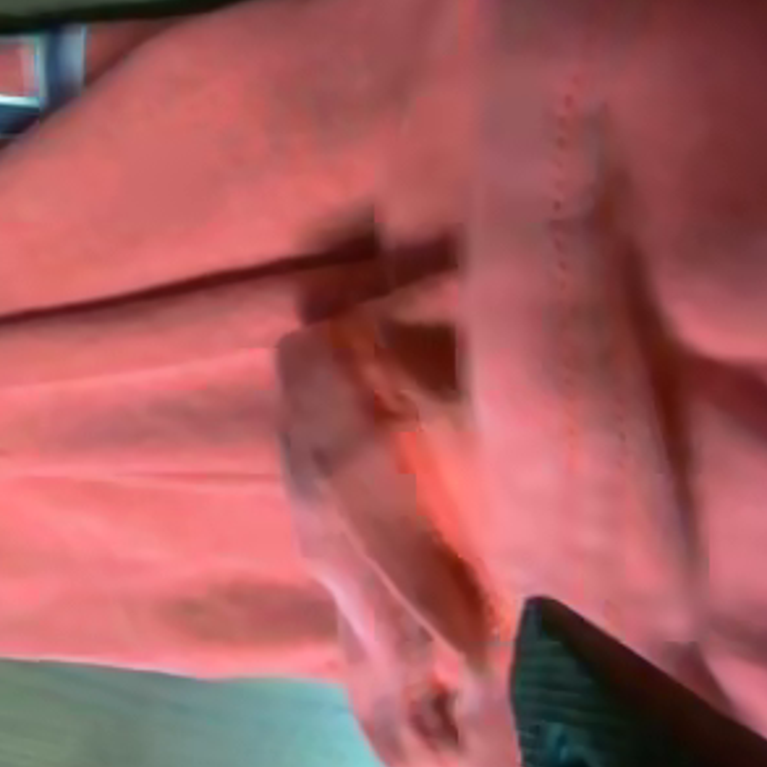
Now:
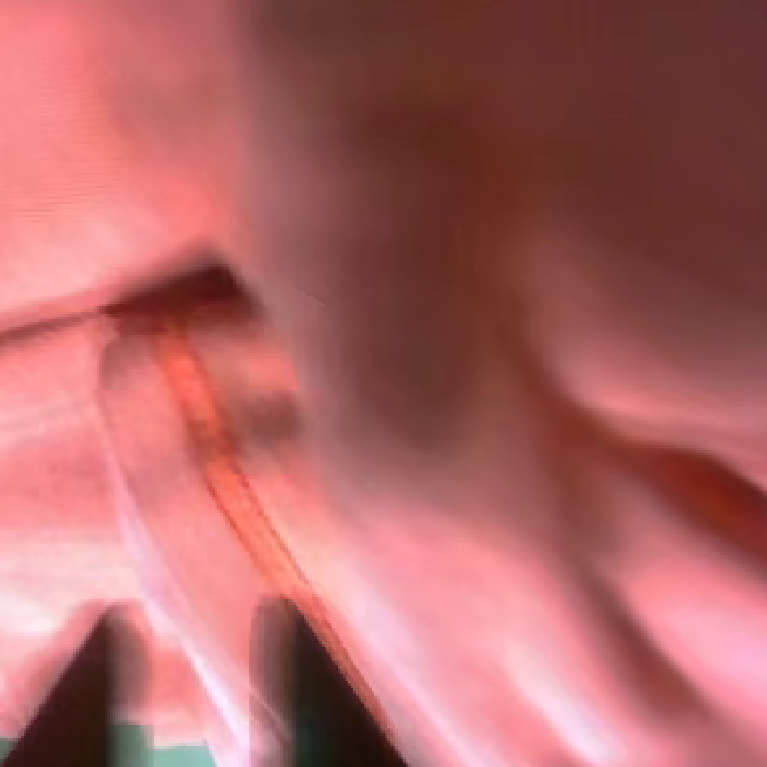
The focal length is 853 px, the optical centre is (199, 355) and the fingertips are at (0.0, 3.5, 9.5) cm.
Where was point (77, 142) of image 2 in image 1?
[287, 130]
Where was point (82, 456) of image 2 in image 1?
[250, 388]
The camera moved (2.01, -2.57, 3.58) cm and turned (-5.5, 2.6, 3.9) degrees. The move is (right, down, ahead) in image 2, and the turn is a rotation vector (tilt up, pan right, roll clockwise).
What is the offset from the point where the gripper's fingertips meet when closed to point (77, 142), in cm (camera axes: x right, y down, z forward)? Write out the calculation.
In image 1: (287, 130)
Lens distortion: small
With the camera's turn undone = (287, 130) rotated by (5.5, -2.6, -3.9) degrees = (231, 36)
Shift in x = 231 - 77 = 154 px
Pixels from centre = 231 - 199 = 32 px
Depth = (focal length * move right - pixels from centre * move ahead) / shift = (853 * 2.01 - 32 * 3.58) / 154 = (1714.53 - 114.56) / 154 = 1599.97 / 154 = 10.4 cm
Right of the camera = (x - centre x) * depth / focal length = (77 - 199) * 10.4 / 853 = -1.5 cm
Down from the camera = (y - centre y) * depth / focal length = (142 - 355) * 10.4 / 853 = -2.6 cm
Offset = (right, down, depth) - fingertips = (-1.5, -2.6, 10.4) - (0.0, 3.5, 9.5) = (-1.5, -6.1, 0.9) cm
Between the fingers? no
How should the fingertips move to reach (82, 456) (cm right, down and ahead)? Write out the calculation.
In image 1: (250, 388)
Lens distortion: small
With the camera's turn undone = (250, 388) rotated by (5.5, -2.6, -3.9) degrees = (211, 304)
Shift in y = 304 - 456 = -152 px
Pixels from centre = 304 - 355 = -51 px
Depth = (focal length * move down - pixels from centre * move ahead) / shift = (853 * (-2.57) - (-51) * 3.58) / (-152) = (-2192.21 - (-182.58)) / (-152) = -2009.63 / (-152) = 13.2 cm
Right of the camera = (x - centre x) * depth / focal length = (82 - 199) * 13.2 / 853 = -1.8 cm
Down from the camera = (y - centre y) * depth / focal length = (456 - 355) * 13.2 / 853 = 1.6 cm
Offset = (right, down, depth) - fingertips = (-1.8, 1.6, 13.2) - (0.0, 3.5, 9.5) = (-1.8, -1.9, 3.7) cm
Between the fingers? no
